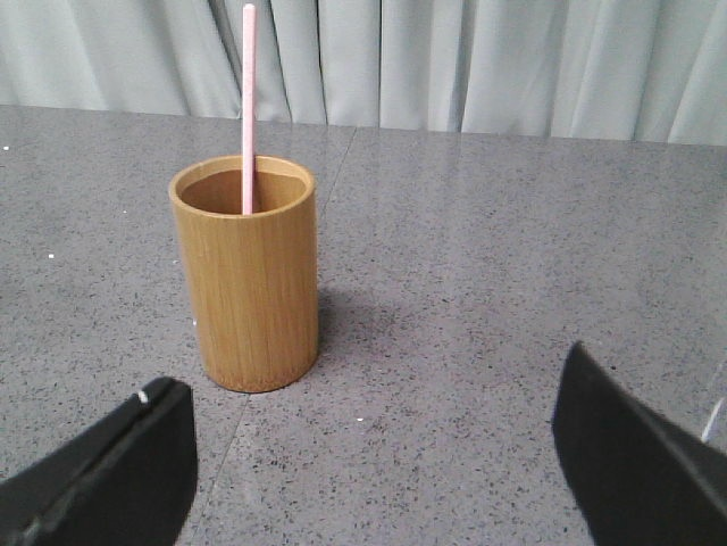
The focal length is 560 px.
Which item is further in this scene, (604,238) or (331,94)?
(331,94)

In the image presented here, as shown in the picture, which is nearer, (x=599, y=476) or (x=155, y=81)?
(x=599, y=476)

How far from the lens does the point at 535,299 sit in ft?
1.46

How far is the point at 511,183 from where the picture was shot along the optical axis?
0.61 meters

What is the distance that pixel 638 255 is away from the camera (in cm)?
49.8

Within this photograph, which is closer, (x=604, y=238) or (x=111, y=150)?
(x=604, y=238)

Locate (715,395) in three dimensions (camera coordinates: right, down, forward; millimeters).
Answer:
(229, 87, 364)

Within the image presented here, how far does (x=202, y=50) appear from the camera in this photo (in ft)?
2.42

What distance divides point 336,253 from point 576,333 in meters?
0.21

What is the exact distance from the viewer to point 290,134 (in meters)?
0.73

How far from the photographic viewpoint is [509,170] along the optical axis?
25.25 inches

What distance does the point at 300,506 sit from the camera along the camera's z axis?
0.30m

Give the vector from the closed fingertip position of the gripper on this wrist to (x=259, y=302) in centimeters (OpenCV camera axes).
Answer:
(-6.1, -0.8, 20.6)

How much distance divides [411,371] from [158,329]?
18.7cm

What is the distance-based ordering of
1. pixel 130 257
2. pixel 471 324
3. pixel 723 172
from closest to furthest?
pixel 471 324
pixel 130 257
pixel 723 172

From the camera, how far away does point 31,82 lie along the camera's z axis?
0.79 metres

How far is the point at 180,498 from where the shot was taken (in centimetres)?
10.9

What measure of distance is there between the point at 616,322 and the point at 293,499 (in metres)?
0.27

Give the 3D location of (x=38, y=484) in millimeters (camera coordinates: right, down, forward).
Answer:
(-43, 30, 76)

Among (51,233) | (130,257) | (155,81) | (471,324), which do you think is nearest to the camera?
(471,324)

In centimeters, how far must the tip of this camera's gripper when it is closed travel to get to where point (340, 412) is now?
24.2

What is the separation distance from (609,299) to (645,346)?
5.3 cm

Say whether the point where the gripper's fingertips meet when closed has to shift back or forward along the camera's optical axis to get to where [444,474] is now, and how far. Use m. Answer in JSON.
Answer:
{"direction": "forward", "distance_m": 0.198}

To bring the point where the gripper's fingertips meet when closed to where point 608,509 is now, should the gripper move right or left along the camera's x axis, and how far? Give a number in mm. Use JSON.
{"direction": "right", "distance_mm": 39}

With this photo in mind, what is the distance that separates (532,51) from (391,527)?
0.58 metres

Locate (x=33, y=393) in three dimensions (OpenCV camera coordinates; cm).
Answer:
(-20.9, 8.5, 36.2)

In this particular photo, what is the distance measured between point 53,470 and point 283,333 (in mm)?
263
